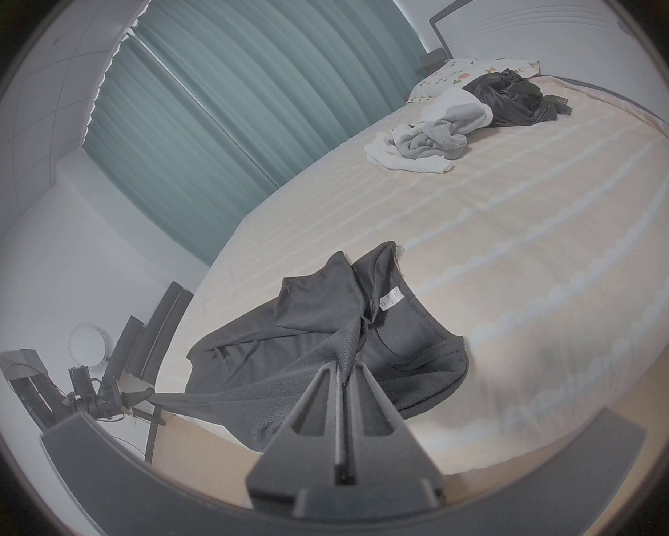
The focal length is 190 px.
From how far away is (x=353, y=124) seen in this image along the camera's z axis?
130.2 cm

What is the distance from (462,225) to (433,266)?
7.5 centimetres

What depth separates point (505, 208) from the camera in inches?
7.34

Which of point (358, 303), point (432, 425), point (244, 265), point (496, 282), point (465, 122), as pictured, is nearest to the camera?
point (432, 425)

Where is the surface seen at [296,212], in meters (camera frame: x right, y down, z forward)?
(-0.142, -0.204, 0.679)

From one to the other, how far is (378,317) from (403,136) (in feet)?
1.34

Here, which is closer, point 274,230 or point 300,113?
point 274,230

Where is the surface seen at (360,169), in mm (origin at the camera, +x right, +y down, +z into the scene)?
(83, -318, 566)

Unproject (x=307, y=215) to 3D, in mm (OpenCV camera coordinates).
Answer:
(-87, -167, 585)

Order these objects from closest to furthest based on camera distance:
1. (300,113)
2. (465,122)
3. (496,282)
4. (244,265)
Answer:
1. (496,282)
2. (465,122)
3. (244,265)
4. (300,113)

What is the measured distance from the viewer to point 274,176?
1.60 meters

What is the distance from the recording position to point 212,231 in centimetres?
202.4

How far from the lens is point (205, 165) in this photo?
1.46m

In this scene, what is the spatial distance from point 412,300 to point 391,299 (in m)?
0.03

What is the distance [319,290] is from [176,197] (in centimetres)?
231.5

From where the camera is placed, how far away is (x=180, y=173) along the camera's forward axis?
145.4 cm

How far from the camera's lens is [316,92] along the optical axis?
1.12m

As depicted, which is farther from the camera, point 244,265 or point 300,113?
point 300,113

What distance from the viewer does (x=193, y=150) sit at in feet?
4.37

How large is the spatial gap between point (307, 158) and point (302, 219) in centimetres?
121.3

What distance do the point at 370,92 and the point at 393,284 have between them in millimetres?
1659

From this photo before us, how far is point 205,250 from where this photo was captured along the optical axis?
222.7cm

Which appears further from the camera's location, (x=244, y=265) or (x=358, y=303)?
(x=244, y=265)
